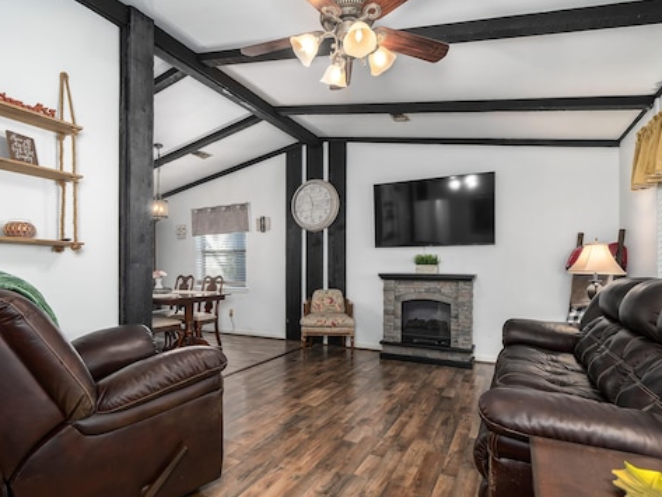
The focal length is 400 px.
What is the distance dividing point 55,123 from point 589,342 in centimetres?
335

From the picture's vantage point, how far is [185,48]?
3253 mm

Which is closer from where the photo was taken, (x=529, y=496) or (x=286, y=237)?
(x=529, y=496)

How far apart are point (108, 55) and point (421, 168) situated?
348 centimetres

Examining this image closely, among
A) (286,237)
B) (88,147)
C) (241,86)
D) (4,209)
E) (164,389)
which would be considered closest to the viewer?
(164,389)

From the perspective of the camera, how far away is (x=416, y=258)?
4837 millimetres

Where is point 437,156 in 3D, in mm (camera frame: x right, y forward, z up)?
(1279, 4930, 1105)

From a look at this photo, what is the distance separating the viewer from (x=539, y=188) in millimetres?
4406

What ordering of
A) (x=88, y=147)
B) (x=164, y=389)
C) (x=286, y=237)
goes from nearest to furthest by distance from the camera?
(x=164, y=389)
(x=88, y=147)
(x=286, y=237)

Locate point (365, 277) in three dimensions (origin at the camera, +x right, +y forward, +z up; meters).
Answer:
(0.46, 5.27, -0.40)

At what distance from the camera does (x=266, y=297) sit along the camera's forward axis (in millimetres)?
5994

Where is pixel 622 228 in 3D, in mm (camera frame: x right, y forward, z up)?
(2837, 4000, 183)

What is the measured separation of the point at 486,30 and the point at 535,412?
2368 mm

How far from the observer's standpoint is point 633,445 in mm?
1004

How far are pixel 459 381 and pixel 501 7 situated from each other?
297 cm

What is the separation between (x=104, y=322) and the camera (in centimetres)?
262

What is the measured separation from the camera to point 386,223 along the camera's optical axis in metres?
5.07

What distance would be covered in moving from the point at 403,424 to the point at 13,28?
3.29 meters

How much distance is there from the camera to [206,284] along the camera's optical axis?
19.5 ft

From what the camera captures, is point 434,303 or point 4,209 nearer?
point 4,209

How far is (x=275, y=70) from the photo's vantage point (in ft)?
11.6

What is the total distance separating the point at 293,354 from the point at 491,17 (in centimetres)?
376

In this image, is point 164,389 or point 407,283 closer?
point 164,389
